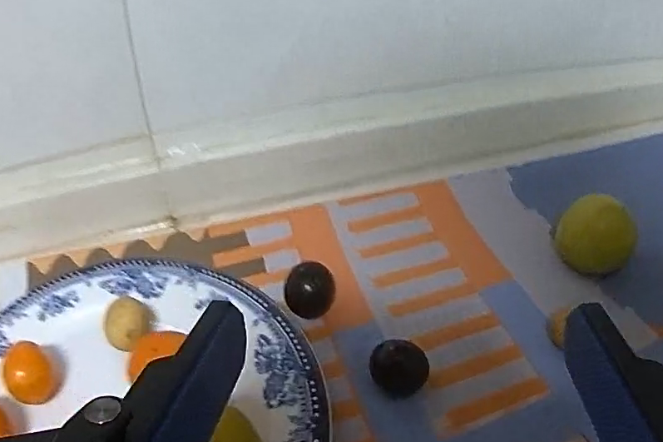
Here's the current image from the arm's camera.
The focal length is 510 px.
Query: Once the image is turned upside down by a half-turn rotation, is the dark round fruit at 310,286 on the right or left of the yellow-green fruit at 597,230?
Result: right
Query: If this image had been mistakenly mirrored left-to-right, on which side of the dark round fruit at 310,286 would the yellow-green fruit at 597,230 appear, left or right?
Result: left
